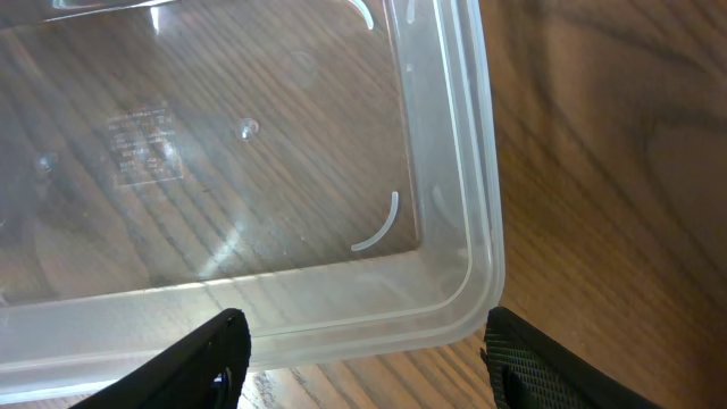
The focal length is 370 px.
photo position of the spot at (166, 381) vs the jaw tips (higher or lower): lower
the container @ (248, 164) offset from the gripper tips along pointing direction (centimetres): 12
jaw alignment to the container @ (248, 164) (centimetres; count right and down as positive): (-6, -1)
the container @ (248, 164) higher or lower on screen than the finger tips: higher
